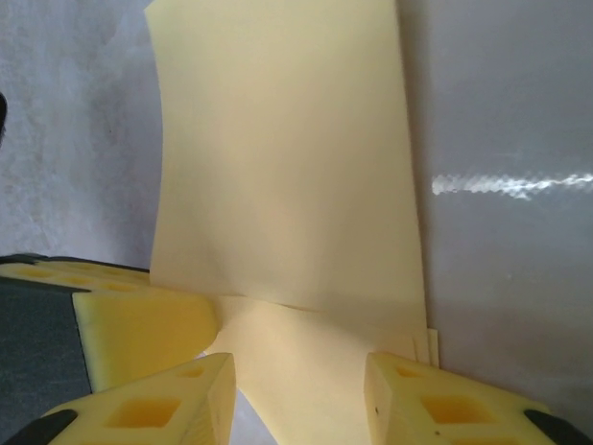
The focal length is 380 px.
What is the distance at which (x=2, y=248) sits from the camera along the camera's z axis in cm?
43.9

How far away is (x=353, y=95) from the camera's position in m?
0.084

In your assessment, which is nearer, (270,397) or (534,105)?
(534,105)

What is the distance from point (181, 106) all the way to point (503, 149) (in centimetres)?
10.0

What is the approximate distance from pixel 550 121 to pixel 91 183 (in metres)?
0.215

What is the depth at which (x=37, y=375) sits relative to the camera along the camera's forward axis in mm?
93

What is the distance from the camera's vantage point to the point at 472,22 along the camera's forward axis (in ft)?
0.222

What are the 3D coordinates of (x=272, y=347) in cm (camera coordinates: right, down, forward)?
(-0.7, 3.9, 11.6)

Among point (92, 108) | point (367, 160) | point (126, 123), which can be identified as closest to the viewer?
point (367, 160)

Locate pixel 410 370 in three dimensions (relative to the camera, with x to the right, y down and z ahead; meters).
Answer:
(0.024, 0.031, 0.079)

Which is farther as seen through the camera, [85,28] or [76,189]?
[76,189]

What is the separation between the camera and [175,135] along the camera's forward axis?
0.133m

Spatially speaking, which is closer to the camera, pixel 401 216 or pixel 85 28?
pixel 401 216

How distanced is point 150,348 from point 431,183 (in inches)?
3.39

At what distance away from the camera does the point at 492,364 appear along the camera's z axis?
0.074 meters

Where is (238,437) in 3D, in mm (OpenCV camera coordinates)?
(-22, 83, 144)

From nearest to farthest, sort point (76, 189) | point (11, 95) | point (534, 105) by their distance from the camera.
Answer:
1. point (534, 105)
2. point (76, 189)
3. point (11, 95)

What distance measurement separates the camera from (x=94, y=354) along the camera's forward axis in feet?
0.309

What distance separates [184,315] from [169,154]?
0.058 m

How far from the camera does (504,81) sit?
66 millimetres

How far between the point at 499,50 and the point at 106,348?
0.109 metres

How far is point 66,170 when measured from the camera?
236 mm

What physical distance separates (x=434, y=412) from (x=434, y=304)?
21mm
